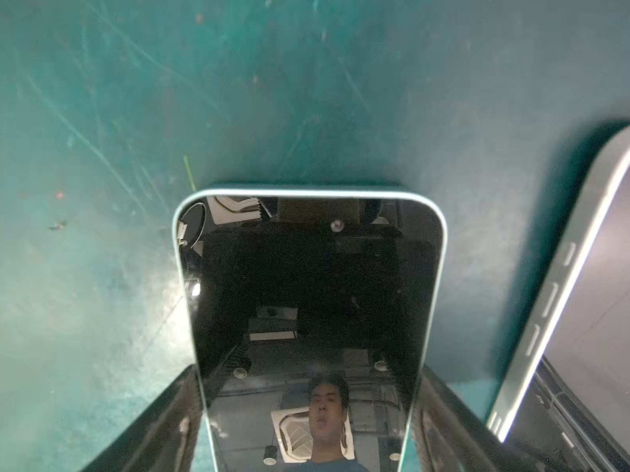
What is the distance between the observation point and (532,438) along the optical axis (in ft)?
0.340

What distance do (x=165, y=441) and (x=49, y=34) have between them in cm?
10.2

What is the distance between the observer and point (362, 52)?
2.54 inches

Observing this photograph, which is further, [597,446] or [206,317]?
[597,446]

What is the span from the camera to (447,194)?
0.252 ft

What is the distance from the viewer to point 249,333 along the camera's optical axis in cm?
8.1

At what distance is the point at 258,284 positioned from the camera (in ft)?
0.252

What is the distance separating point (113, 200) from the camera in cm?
7.6

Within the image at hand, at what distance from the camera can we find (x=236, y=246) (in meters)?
0.074

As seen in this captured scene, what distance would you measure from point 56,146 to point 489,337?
14.4cm

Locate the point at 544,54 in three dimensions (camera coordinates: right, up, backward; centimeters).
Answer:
(5.6, 4.2, -6.6)

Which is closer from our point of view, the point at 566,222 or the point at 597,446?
the point at 566,222

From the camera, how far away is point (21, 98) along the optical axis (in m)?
0.066

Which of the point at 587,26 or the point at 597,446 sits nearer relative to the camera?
the point at 587,26

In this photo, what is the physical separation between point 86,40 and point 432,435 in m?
0.137

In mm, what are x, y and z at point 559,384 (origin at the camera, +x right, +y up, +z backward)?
(83, -47, -94)

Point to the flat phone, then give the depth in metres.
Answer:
(308, 286), 0.077 metres

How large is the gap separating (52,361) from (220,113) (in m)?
0.106
